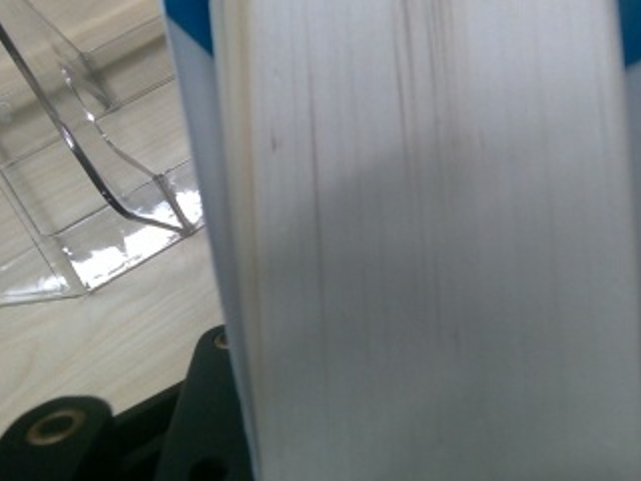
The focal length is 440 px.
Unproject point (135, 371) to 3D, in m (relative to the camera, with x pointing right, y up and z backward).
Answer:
(-0.125, -0.089, -0.299)

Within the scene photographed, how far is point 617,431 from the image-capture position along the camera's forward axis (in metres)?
0.055

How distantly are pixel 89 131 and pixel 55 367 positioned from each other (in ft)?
0.568

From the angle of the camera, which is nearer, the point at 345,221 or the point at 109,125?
the point at 345,221

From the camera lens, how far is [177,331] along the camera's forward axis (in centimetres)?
30.2

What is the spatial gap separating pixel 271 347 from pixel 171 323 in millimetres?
265

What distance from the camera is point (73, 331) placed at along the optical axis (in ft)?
0.975

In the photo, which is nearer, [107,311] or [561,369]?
[561,369]

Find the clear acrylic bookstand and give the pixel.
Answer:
(67,201)

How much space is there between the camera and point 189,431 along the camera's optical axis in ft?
0.214

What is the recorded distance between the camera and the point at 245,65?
0.183ft

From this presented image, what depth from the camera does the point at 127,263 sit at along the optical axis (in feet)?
0.989

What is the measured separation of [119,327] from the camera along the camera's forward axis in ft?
0.982

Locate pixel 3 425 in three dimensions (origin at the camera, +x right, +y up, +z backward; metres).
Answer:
(-0.206, -0.121, -0.291)

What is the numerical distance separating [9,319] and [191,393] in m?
0.290

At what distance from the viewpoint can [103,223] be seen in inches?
11.87

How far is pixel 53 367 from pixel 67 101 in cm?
18.4
